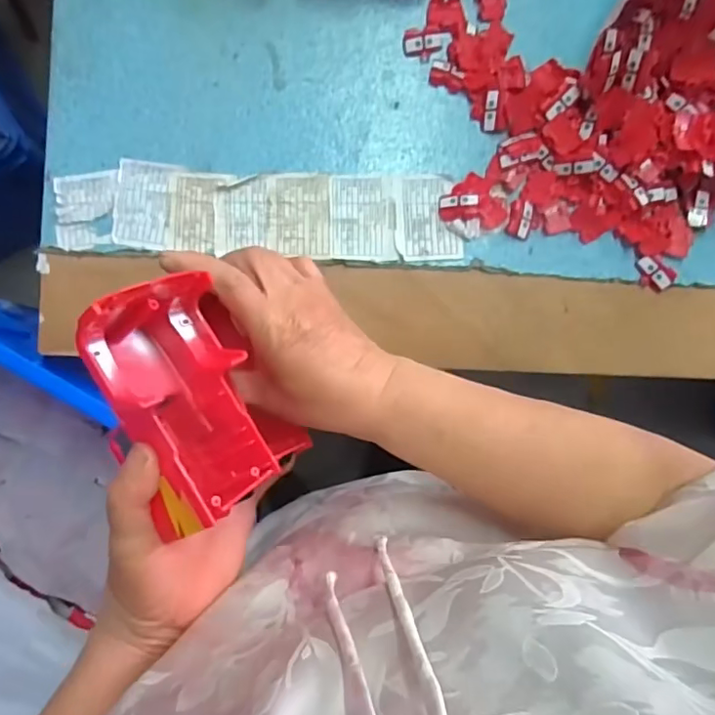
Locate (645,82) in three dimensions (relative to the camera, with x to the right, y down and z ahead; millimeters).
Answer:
(270, -259, 532)

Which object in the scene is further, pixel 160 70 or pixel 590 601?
pixel 160 70

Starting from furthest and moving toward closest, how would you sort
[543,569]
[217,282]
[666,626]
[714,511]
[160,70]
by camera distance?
1. [160,70]
2. [217,282]
3. [714,511]
4. [543,569]
5. [666,626]

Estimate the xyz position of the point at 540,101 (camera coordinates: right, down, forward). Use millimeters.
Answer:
(179, -253, 552)

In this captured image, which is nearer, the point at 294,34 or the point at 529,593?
the point at 529,593

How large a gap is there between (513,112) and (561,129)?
0.163 ft

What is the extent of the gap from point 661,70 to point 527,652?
21.85 inches

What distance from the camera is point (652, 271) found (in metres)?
0.566

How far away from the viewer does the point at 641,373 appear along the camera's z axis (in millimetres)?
570

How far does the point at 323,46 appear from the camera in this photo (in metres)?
0.564

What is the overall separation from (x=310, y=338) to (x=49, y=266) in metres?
0.368

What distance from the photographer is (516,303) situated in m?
0.558

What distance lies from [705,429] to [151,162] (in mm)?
1290

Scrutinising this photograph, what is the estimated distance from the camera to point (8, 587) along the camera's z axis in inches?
26.32

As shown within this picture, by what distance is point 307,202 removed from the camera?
1.820 feet

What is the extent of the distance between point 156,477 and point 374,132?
0.434 m

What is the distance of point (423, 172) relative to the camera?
562mm

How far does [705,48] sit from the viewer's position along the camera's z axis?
1.756 ft

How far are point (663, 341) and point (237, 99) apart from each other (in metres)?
0.500

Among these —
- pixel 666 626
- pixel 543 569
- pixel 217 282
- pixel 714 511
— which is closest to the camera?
pixel 666 626

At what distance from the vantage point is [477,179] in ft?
1.839

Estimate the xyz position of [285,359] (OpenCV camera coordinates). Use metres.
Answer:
(-0.042, 0.001, 0.311)

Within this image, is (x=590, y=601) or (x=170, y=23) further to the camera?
(x=170, y=23)
